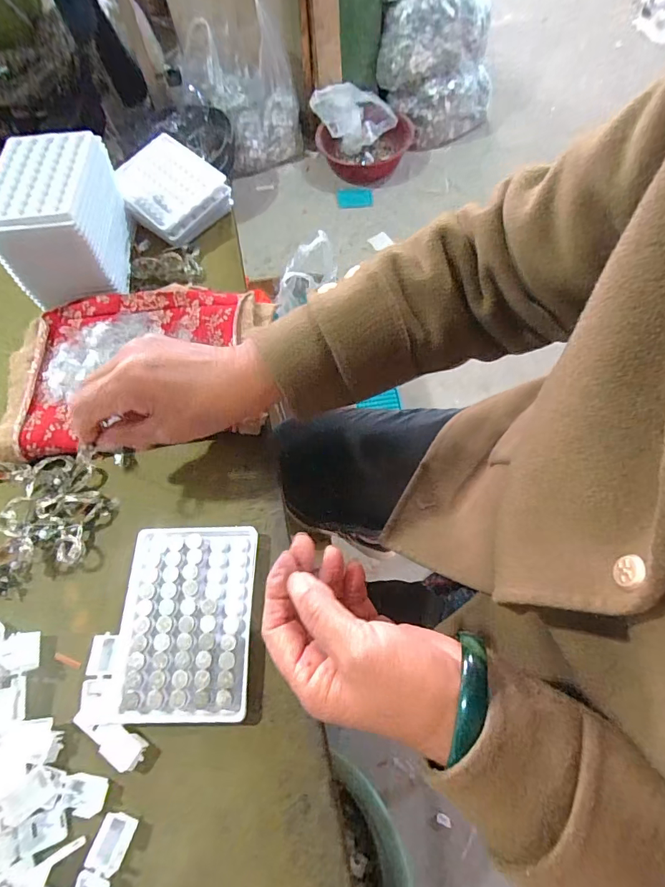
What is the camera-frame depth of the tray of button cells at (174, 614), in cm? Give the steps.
Edges: (182, 528), (182, 724)
True size parallel to the image plane: about 14.4 cm
Size in pixels = 724 - 528 = 196 px
Focal length: about 420 px
Depth = focal length * true size / size in pixels = 420 * 14.4 / 196 = 30.9 cm
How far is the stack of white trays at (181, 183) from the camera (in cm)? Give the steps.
Edges: (140, 150), (206, 231)
True size parallel to the image plane: about 12.1 cm
Size in pixels = sqrt((206 - 140)^2 + (231 - 150)^2) = 104 px
Depth = focal length * true size / size in pixels = 420 * 12.1 / 104 = 48.9 cm
